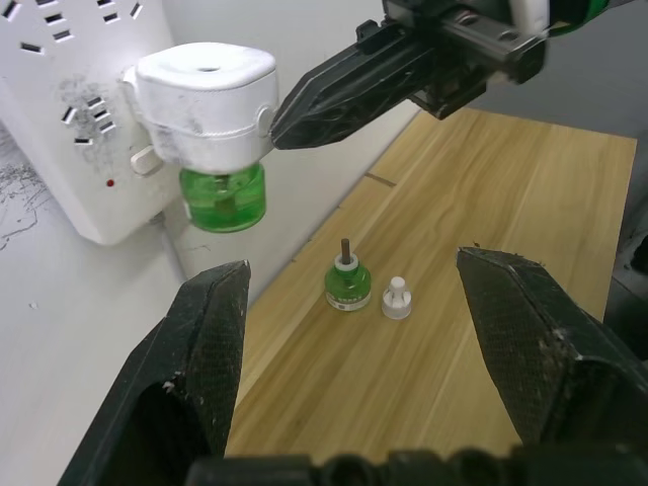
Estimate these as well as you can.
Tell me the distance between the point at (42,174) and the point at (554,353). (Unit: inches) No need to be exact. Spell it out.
eight inches
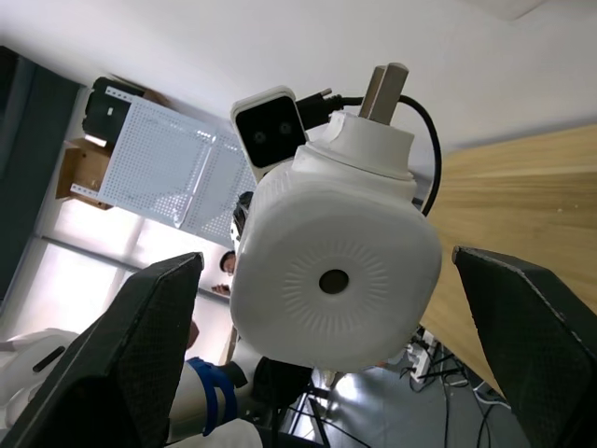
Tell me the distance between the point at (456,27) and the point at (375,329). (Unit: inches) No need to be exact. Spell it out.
thirteen inches
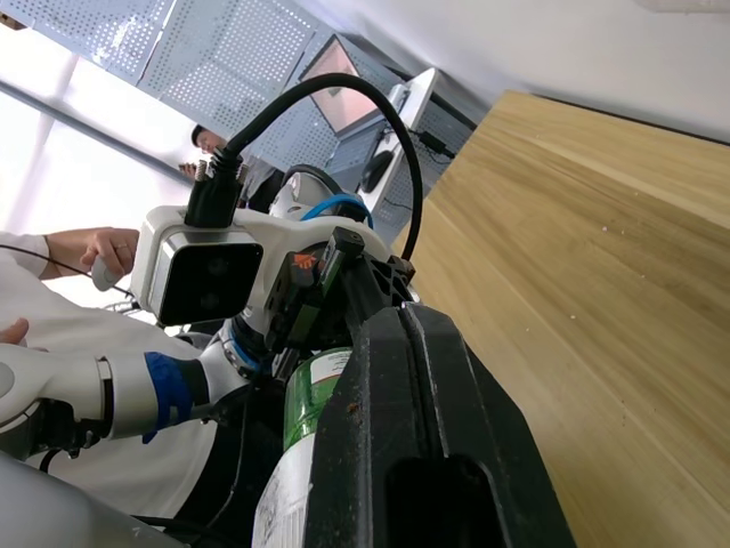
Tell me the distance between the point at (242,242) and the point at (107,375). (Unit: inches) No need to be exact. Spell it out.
eight inches
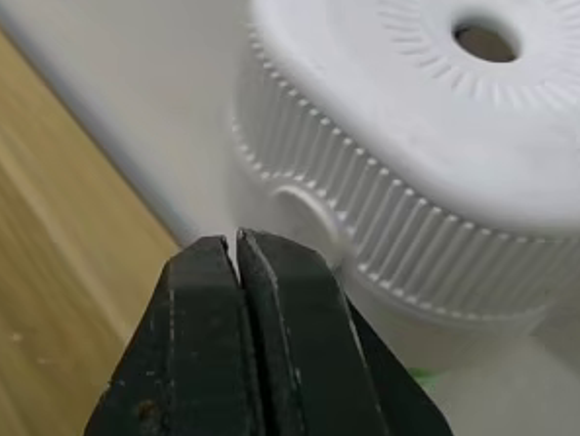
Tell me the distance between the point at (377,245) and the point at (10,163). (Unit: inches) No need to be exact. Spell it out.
fourteen inches
